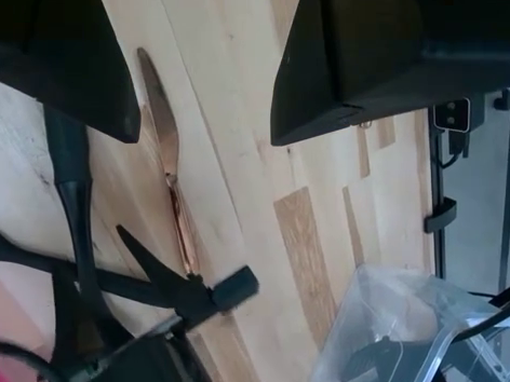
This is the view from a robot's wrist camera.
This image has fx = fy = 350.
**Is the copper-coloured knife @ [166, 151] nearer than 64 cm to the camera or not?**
Yes

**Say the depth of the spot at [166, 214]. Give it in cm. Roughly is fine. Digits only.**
34

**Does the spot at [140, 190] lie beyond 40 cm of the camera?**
No

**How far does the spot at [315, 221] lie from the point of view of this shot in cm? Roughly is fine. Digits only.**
42

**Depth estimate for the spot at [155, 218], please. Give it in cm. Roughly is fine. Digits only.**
33

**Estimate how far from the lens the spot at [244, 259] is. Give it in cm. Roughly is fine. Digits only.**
39

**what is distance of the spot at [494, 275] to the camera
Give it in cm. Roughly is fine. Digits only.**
230

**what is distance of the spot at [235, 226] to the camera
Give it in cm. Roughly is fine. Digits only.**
38

